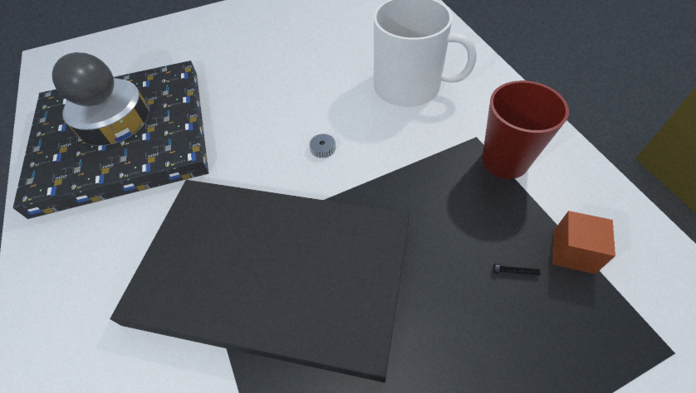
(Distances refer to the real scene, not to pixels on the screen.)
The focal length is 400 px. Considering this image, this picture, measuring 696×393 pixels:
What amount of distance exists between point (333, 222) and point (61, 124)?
369mm

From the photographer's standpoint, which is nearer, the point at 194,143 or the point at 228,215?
the point at 228,215

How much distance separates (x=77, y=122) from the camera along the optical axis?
0.444 meters

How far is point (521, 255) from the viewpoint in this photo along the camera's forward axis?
39.0cm

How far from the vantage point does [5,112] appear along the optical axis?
6.361ft

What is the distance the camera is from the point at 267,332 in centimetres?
33.8

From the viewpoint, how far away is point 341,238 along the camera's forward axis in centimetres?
38.7

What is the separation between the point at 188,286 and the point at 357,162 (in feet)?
0.735

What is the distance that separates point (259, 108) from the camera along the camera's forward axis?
1.737 ft

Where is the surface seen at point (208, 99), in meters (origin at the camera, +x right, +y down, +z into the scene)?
(-0.188, -0.131, 0.544)

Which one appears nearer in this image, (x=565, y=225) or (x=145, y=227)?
(x=565, y=225)

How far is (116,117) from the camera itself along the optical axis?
1.469 ft

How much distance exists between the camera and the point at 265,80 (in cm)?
56.1

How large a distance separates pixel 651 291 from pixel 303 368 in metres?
0.321

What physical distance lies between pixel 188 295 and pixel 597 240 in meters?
0.367

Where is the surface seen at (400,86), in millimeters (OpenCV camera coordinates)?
(65, -135, 493)

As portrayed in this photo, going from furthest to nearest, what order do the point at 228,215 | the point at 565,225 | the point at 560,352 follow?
the point at 228,215 → the point at 565,225 → the point at 560,352
